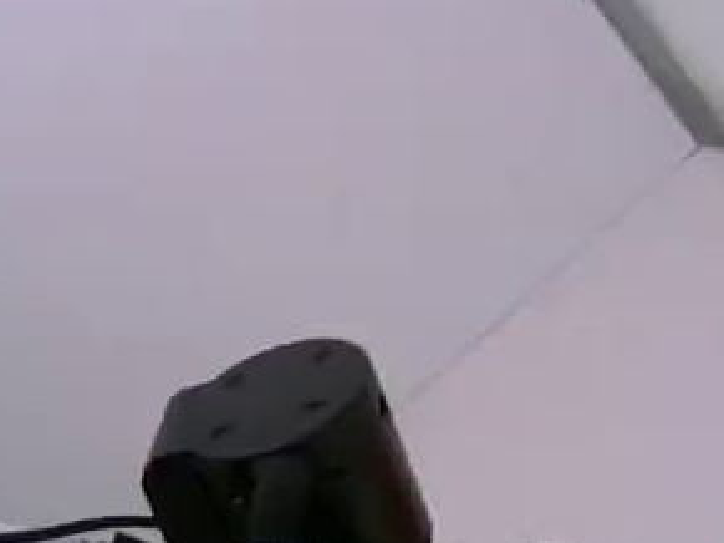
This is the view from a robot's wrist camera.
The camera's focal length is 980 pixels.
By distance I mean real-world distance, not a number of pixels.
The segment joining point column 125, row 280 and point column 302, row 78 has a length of 23.1 cm.
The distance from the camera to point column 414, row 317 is 89.7 cm.
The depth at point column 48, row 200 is 80.6 cm.
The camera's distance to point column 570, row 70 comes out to 89.0 cm.
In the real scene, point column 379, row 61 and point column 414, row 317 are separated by 23.1 cm, point to point.
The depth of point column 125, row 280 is 83.3 cm.
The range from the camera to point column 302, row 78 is 83.5 cm.
